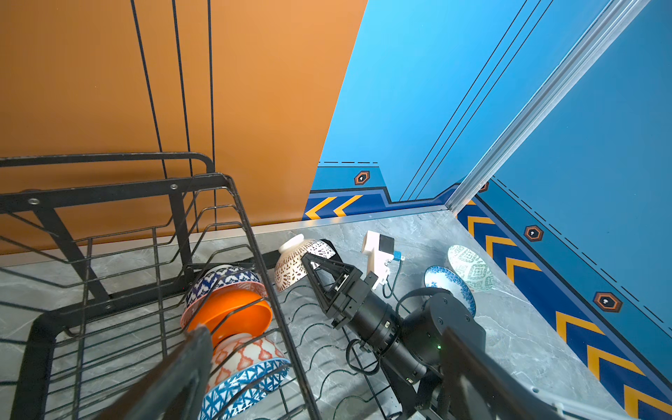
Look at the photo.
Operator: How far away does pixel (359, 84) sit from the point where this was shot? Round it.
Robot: Depth: 0.41 meters.
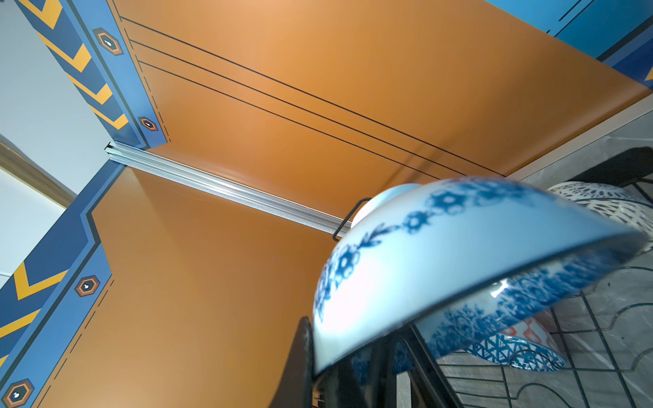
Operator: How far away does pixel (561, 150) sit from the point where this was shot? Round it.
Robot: Depth: 0.38 meters.
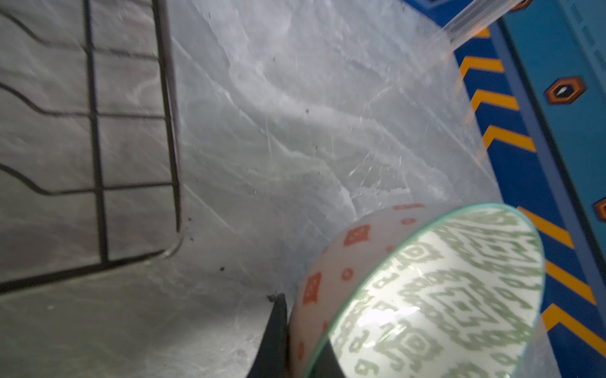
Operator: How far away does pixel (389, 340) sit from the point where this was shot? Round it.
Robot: Depth: 0.12 meters.
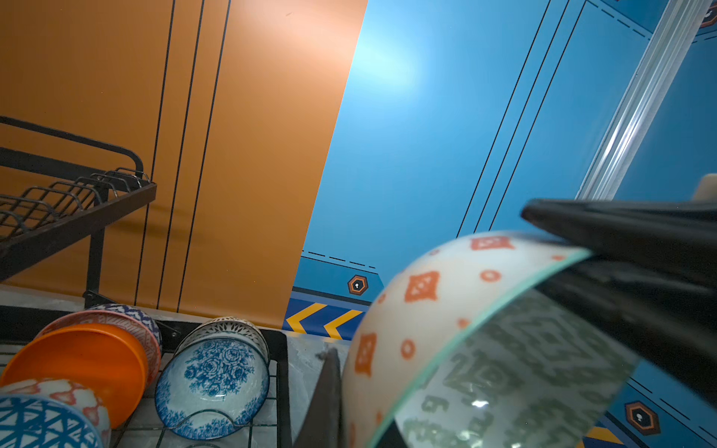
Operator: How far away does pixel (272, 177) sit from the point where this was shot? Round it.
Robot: Depth: 0.46 meters.
